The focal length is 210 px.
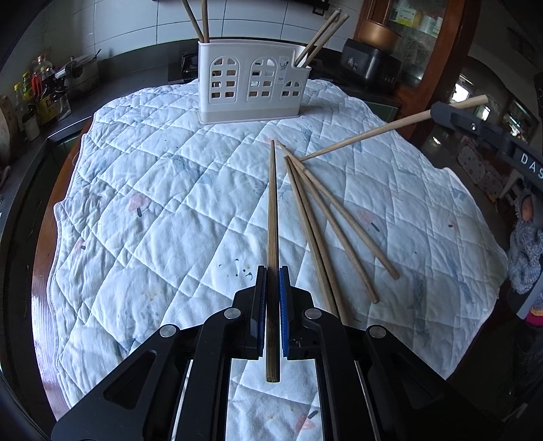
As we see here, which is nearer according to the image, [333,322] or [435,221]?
[333,322]

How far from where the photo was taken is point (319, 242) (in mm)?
204

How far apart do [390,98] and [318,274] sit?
1.104m

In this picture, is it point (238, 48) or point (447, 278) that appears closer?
point (447, 278)

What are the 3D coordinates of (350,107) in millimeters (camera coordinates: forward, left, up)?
(484, -209, 304)

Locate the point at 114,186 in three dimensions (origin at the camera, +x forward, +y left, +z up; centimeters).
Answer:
(21.2, 20.8, 4.3)

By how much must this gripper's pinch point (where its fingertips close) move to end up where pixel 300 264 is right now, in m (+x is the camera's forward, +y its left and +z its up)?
(0.061, -0.025, -0.008)

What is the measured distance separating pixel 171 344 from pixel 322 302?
0.144 m

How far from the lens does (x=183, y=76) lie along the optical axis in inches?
21.57

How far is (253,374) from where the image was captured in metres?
0.127

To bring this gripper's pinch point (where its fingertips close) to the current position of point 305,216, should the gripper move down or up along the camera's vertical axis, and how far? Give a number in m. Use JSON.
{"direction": "up", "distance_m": 0.038}

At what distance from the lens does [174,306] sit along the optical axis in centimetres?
14.9

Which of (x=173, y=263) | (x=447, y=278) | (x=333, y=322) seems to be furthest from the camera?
(x=447, y=278)

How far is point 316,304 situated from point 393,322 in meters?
0.085

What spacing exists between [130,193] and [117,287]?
0.383ft

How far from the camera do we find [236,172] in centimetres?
25.3

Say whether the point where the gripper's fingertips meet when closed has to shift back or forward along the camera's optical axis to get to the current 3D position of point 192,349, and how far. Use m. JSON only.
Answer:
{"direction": "back", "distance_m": 0.070}

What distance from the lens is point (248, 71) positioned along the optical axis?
26.2cm

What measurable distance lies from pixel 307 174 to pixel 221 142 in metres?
0.135

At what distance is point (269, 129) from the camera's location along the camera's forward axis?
13.01 inches

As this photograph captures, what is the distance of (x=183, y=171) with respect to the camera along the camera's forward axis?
0.241 metres

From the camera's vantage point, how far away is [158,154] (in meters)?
0.257

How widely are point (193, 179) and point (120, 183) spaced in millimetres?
105

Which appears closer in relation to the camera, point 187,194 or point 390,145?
point 187,194

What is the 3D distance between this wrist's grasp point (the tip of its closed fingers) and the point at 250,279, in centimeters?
5.1

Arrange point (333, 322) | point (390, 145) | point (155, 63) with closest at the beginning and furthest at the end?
point (333, 322) → point (390, 145) → point (155, 63)

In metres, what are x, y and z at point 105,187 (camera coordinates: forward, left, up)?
(0.208, 0.223, 0.042)
